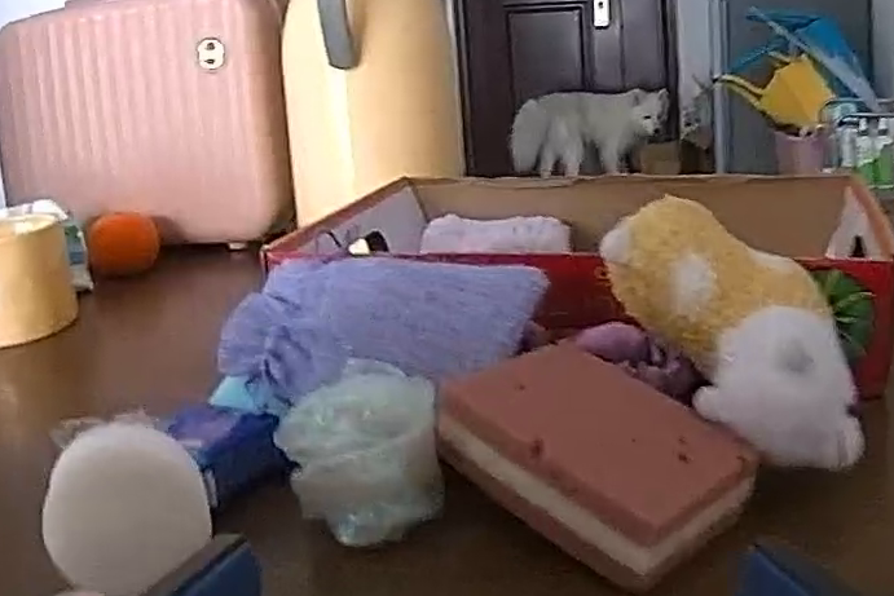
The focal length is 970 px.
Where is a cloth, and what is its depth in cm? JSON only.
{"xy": [437, 322], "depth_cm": 40.5}
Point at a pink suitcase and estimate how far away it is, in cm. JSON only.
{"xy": [144, 95], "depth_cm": 78.0}
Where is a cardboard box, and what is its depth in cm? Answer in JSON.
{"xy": [870, 264], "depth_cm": 42.5}
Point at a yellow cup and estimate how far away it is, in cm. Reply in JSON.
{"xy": [7, 270], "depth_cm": 59.5}
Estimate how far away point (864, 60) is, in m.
3.003
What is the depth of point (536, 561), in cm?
33.5
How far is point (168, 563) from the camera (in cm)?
30.9
